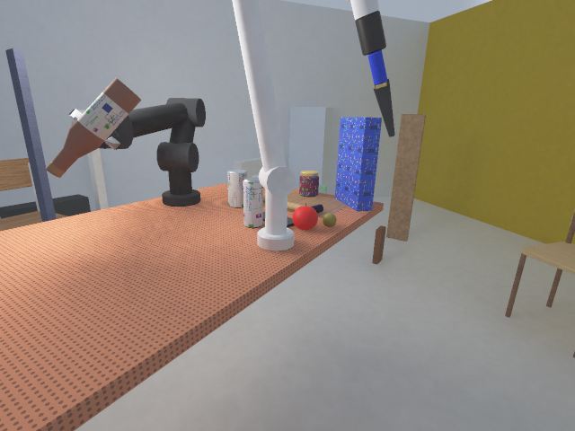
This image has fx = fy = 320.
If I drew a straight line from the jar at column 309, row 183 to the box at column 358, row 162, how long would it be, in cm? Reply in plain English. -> The straight-line distance between the jar at column 309, row 183 and the box at column 358, row 162 is 23.9 centimeters.
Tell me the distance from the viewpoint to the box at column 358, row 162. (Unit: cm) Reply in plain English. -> The distance between the lens and the box at column 358, row 162 is 103.9 centimeters.
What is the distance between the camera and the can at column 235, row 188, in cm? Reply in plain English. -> The can at column 235, row 188 appears at a camera distance of 104.2 centimeters.
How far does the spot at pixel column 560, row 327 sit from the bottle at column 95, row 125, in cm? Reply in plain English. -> The bottle at column 95, row 125 and the spot at pixel column 560, row 327 sit about 254.5 centimeters from each other.
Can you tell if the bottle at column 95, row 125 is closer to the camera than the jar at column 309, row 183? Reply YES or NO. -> YES
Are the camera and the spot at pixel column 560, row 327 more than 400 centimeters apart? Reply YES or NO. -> NO
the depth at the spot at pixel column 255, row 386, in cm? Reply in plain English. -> The photo places the spot at pixel column 255, row 386 at a depth of 143.3 centimeters.
